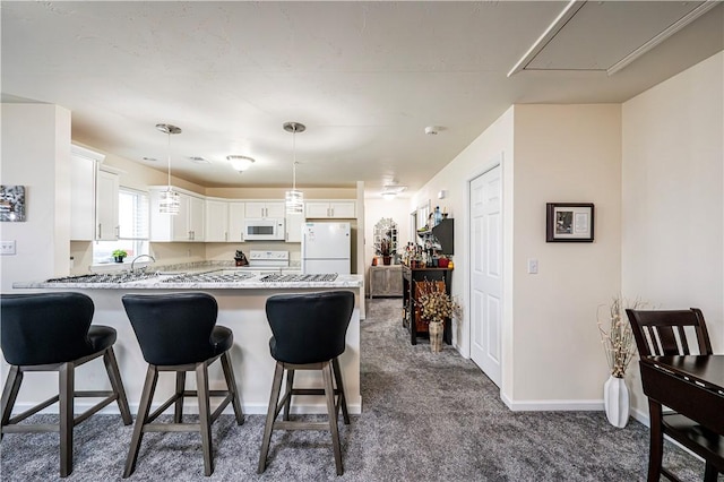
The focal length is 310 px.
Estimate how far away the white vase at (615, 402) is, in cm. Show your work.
Opposite edges: (616, 376), (616, 427)
True size ≈ 35.8 cm
Size in the image = 427 - 376 = 51 px
Depth = focal length × true size / size in the image = 310 × 35.8 / 51 = 217.6 cm
